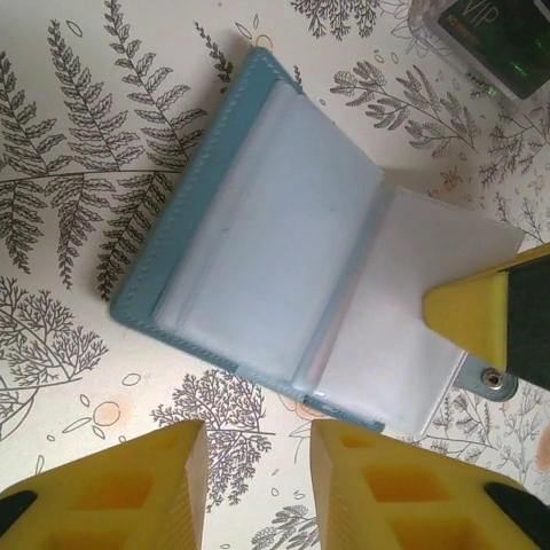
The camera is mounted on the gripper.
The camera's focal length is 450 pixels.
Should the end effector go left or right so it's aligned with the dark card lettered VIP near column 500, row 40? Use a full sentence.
The side of the gripper that the dark card lettered VIP near column 500, row 40 is on is the right.
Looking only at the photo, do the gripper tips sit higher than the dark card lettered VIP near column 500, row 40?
No.
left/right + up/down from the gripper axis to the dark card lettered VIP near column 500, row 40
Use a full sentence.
To center the dark card lettered VIP near column 500, row 40 on the tool axis, the gripper moves 117 mm to the right and 81 mm up.
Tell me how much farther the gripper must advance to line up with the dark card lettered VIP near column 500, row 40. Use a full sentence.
Along the gripper's pointing direction, the dark card lettered VIP near column 500, row 40 lies ahead of the fingertips by 170 mm.
